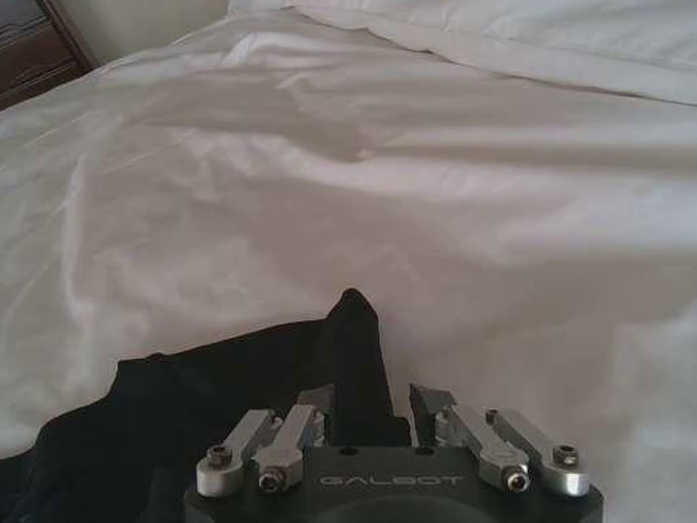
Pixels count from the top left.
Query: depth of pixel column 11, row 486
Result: Approximately 0.304 m.
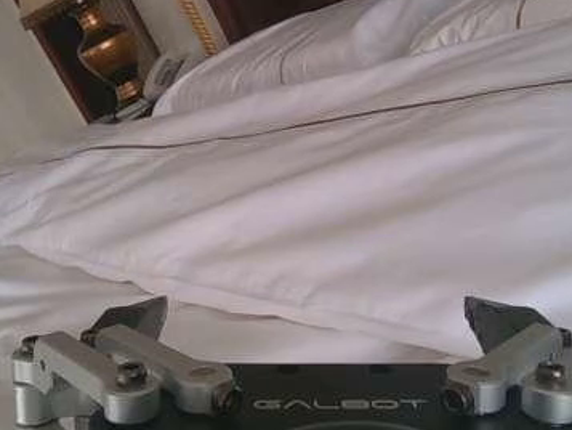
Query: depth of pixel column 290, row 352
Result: Approximately 0.438 m.
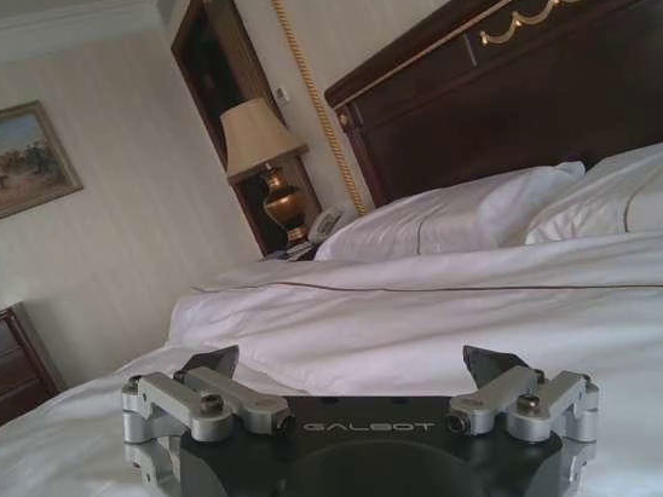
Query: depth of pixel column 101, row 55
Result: Approximately 3.183 m.
